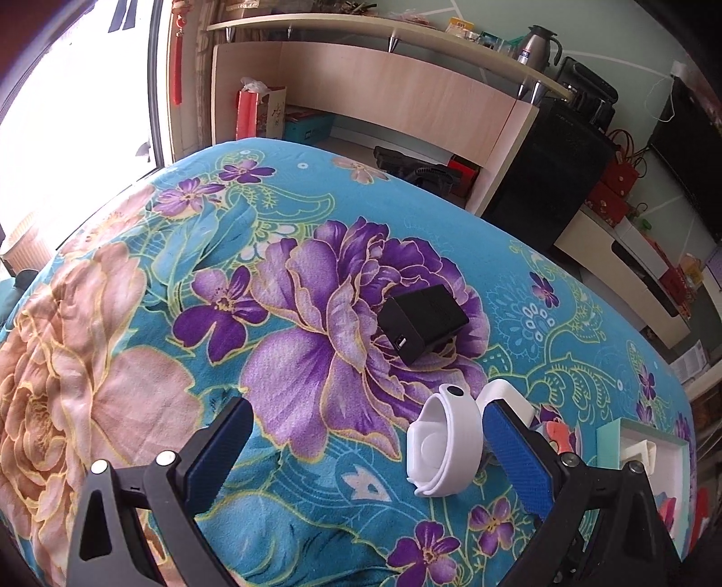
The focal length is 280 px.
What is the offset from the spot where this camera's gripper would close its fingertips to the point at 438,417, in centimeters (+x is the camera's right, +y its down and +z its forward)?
(4.4, 2.6, 2.6)

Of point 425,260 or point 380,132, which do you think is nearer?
point 425,260

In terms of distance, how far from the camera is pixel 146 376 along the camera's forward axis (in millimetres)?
127

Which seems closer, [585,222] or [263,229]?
[263,229]

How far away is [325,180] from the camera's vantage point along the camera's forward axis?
284 millimetres

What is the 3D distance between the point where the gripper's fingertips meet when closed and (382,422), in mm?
37

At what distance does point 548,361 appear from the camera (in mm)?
210

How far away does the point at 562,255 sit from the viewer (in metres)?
1.169

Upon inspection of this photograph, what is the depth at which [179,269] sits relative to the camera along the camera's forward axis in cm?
17.2

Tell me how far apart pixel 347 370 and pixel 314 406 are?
0.031m

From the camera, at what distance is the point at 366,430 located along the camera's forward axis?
14.9cm

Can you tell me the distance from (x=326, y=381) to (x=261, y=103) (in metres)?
1.212

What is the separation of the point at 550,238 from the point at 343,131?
1.242 meters

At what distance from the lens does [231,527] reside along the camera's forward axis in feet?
0.322

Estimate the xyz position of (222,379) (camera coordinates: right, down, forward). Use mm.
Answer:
(-85, 36, 144)

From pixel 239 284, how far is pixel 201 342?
0.051m

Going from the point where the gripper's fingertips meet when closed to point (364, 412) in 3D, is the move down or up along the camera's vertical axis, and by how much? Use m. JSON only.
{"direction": "down", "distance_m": 0.020}

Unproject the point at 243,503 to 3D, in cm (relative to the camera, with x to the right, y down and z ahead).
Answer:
(-6.2, 9.4, 10.8)

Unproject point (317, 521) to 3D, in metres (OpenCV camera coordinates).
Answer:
(-0.025, 0.103, 0.112)

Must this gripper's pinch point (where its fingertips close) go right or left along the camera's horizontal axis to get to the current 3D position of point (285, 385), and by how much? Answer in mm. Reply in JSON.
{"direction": "left", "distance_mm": 47}

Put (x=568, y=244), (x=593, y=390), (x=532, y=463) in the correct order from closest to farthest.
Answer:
1. (x=532, y=463)
2. (x=593, y=390)
3. (x=568, y=244)

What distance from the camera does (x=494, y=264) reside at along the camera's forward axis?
0.856 ft

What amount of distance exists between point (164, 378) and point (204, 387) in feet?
0.093

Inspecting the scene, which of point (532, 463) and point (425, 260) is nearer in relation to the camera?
point (532, 463)

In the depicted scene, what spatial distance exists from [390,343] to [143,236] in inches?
9.05

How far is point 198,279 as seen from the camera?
0.568 feet

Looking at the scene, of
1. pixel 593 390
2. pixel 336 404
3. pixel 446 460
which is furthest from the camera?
pixel 593 390
